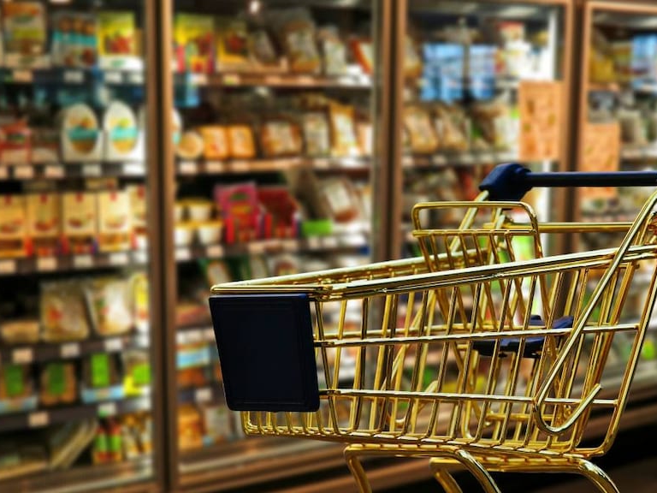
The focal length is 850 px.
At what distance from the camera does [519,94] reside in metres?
3.50

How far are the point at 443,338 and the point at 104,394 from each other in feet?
7.24

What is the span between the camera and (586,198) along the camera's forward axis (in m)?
4.05

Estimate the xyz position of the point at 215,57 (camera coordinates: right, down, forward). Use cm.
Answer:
(-41, -68, 303)

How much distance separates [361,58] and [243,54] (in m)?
0.52

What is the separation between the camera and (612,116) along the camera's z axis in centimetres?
412

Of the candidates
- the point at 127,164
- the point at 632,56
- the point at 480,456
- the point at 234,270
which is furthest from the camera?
the point at 632,56

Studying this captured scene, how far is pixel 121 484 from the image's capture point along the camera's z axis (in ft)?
9.19

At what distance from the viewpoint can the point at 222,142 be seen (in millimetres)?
3086

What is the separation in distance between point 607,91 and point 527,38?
0.52m

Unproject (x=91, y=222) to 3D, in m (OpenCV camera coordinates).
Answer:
(-0.80, -0.08, 2.85)

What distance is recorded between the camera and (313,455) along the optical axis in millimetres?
3043

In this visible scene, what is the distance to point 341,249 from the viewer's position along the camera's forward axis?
11.7 ft

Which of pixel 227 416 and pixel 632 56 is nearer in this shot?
pixel 227 416

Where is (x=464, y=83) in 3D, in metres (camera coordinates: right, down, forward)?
(0.58, -0.69, 3.62)

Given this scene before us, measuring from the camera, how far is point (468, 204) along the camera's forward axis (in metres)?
1.10

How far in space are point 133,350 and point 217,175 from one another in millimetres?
734

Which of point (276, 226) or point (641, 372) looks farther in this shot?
point (641, 372)

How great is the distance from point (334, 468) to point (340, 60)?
1543 millimetres

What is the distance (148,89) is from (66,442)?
4.08ft

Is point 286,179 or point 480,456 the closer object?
point 480,456

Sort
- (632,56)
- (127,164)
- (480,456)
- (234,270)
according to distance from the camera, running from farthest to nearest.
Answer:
(632,56)
(234,270)
(127,164)
(480,456)

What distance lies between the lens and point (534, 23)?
150 inches
